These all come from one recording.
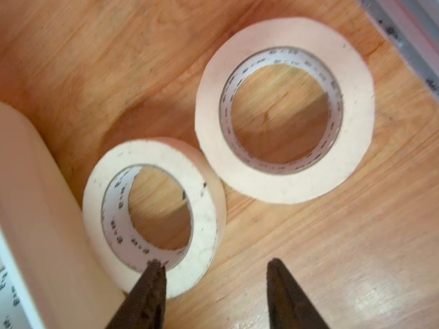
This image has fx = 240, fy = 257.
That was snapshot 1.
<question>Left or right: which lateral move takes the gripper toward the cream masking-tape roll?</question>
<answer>right</answer>
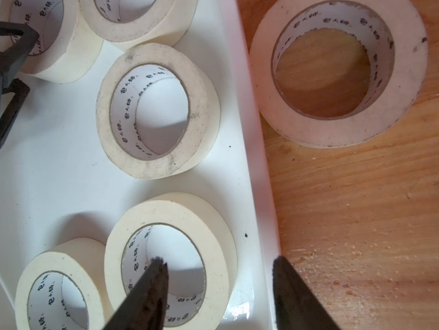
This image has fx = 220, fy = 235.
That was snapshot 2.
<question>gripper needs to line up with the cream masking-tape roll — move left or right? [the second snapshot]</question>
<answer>right</answer>
